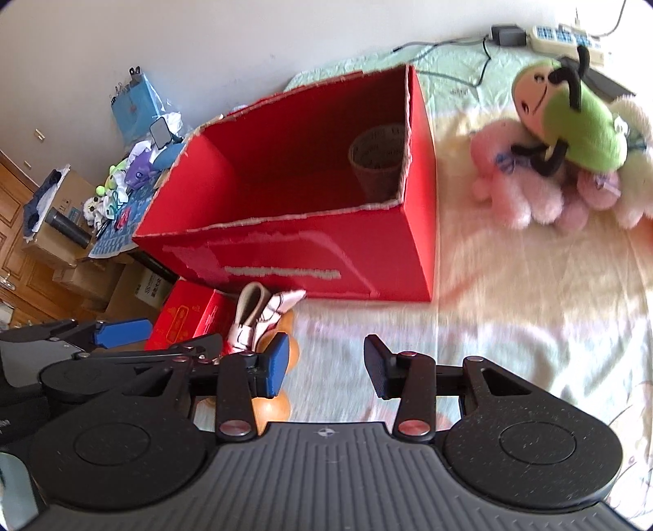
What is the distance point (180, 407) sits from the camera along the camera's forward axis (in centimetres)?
6.2

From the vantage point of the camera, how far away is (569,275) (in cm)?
20.8

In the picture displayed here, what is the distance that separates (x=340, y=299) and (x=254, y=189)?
0.257 m

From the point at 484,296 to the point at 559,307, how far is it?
0.235 ft

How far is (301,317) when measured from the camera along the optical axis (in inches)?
11.98

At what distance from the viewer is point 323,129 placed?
0.342m

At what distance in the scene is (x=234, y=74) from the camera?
689 millimetres

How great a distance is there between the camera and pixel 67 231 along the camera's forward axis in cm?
76.9

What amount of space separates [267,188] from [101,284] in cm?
111.6

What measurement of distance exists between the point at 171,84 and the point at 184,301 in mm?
781

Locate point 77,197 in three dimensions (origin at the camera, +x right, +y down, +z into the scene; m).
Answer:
(-1.039, -0.275, 0.923)

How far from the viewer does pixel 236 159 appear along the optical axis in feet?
1.370

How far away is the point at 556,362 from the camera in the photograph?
0.182 meters

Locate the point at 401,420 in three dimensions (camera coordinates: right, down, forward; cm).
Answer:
(1.6, 3.4, 5.9)

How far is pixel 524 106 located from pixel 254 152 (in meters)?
0.339

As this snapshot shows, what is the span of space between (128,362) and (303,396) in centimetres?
17.4

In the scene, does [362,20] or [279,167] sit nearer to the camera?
[279,167]

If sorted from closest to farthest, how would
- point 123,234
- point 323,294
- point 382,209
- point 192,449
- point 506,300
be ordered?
point 192,449 → point 382,209 → point 506,300 → point 323,294 → point 123,234

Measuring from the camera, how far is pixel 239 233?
217 mm

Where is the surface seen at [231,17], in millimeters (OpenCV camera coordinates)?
(-236, -602, 533)

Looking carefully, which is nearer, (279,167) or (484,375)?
(484,375)

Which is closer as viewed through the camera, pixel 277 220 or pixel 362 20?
pixel 277 220

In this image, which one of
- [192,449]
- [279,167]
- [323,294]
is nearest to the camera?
[192,449]
